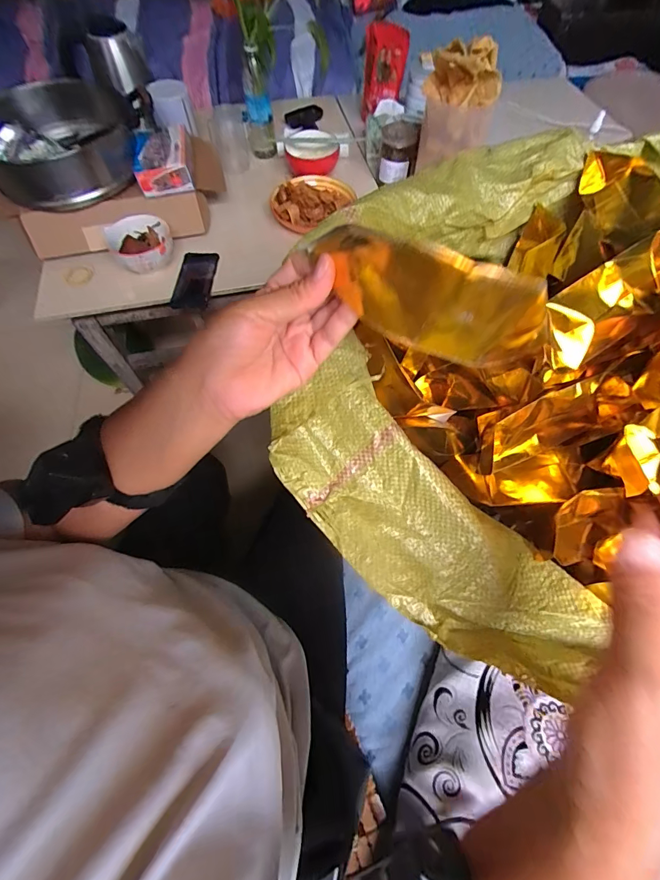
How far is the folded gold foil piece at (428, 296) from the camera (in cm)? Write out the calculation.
Edge pixels: (308, 254), (545, 330)
Real size ≈ 14.1 cm
Size in pixels = √((545 - 308)² + (330 - 254)²) = 249 px
Focal length ≈ 380 px
Depth = focal length × real size / size in pixels = 380 × 14.1 / 249 = 21.5 cm
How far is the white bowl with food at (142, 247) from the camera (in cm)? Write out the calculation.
Edge pixels: (105, 242), (173, 242)
Real size ≈ 14.5 cm
Size in pixels = 173 - 105 = 68 px
Depth = focal length × real size / size in pixels = 380 × 14.5 / 68 = 81.0 cm
